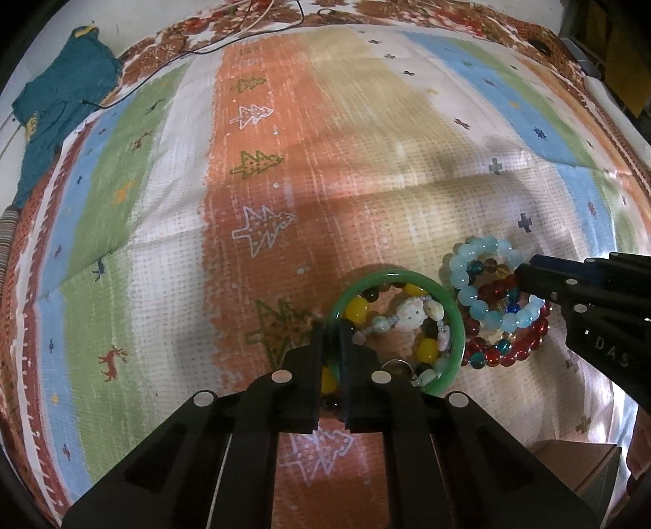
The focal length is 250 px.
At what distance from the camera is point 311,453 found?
0.106m

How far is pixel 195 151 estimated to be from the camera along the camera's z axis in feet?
0.611

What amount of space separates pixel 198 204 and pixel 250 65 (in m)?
0.238

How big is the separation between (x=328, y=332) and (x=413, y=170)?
13.1 centimetres

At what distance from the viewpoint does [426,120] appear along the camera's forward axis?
0.189 m

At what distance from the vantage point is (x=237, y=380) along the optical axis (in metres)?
0.120

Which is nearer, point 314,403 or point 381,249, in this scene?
point 314,403

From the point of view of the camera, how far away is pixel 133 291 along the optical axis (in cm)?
13.8

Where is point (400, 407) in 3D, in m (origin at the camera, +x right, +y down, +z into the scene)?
(0.019, 0.039, 0.060)

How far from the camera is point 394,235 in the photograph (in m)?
0.150

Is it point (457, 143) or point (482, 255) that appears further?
point (457, 143)

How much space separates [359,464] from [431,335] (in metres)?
0.084

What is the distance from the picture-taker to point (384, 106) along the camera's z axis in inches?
7.79

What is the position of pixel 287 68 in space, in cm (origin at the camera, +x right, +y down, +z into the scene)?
(-5.2, -24.5, 23.2)

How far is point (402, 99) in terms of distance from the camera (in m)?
0.202

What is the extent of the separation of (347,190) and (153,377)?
0.179m
